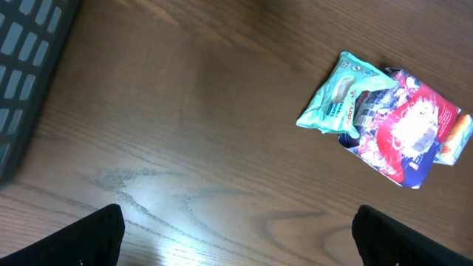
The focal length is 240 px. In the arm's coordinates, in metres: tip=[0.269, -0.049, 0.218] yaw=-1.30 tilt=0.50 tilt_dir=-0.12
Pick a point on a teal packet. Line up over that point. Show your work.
Teal packet: pixel (355, 77)
Going straight down, the gripper lands at: (201, 158)
Offset right in the image ~ 0.191 m
Offset up in the image ~ 0.108 m
Image right, in the arm's axes = (cos(yaw), sin(yaw)) = (cos(-1.30), sin(-1.30)) = (0.267, -0.964)
Image up, in the arm's axes = (-sin(yaw), cos(yaw)) = (0.964, 0.267)
Move = offset right * image right + offset up * image up = 0.191 * (0.267, -0.964) + 0.108 * (0.964, 0.267) = (0.155, -0.155) m
Target = tip + move = (0.269, -0.049) + (0.155, -0.155) = (0.424, -0.204) m
Distance to move = sqrt(0.155**2 + (-0.155)**2) = 0.219 m
Lined up before moving (within 0.02 m)? 0.219 >= 0.02, so no
